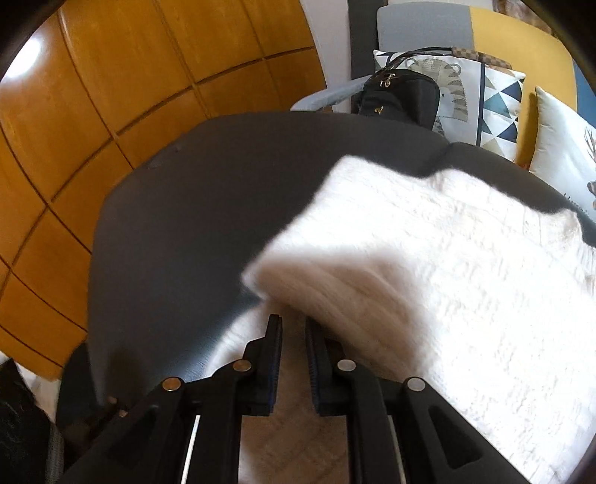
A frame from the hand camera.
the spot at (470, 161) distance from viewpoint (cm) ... 20.0
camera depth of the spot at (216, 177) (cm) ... 33.9
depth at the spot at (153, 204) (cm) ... 36.7
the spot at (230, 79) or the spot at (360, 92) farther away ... spot at (230, 79)
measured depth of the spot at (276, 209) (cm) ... 23.8
